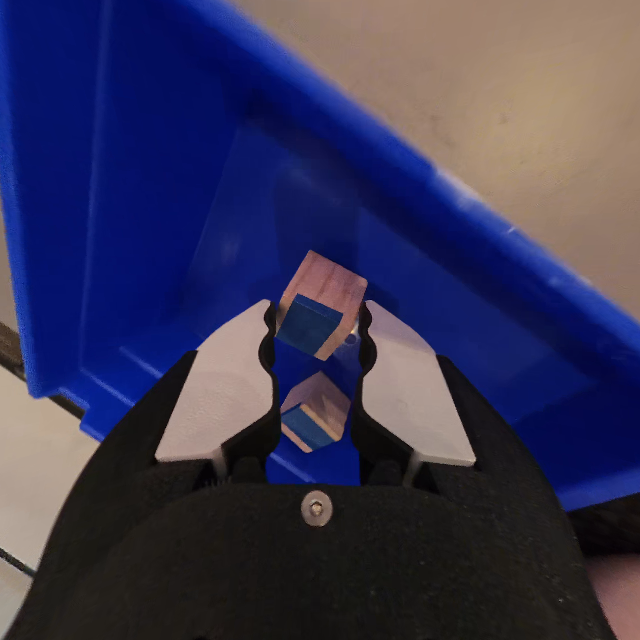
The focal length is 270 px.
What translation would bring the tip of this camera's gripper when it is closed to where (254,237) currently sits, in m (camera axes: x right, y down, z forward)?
(-0.044, -0.048, 0.040)

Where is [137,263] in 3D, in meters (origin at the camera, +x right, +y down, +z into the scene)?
(-0.109, -0.034, 0.161)

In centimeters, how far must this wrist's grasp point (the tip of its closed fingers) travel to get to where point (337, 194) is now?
6.7

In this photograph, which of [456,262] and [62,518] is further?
[456,262]

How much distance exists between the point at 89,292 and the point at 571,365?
0.914ft

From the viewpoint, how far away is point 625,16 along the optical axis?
0.100 meters

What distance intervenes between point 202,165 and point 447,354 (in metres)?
0.191

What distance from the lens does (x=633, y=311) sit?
0.140m

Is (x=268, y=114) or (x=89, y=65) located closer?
(x=89, y=65)

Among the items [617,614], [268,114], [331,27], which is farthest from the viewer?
[617,614]

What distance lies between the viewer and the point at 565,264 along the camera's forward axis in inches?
5.51

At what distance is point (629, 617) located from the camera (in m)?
0.188

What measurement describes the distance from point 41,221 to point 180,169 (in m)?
0.065

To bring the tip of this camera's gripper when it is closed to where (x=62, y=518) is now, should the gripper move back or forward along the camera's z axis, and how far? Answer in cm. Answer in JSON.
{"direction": "back", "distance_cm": 9.4}

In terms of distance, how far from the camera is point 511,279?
113mm

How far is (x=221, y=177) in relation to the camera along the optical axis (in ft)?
0.561

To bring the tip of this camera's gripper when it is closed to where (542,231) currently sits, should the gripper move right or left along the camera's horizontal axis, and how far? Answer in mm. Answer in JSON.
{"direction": "right", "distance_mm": 114}

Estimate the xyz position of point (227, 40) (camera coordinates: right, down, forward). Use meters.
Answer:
(-0.022, -0.066, 0.063)

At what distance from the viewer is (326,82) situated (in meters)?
0.054

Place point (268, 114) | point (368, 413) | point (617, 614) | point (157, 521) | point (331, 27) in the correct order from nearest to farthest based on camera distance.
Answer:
point (157, 521)
point (368, 413)
point (331, 27)
point (268, 114)
point (617, 614)

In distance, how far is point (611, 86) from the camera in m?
0.108

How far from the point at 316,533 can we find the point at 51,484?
271.3 cm

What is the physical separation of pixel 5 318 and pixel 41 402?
8.259ft

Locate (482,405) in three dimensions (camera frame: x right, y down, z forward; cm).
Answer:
(4.5, 2.4, 7.5)

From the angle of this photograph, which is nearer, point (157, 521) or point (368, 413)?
point (157, 521)

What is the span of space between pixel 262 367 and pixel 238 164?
0.140m

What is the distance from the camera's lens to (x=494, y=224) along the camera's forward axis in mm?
56
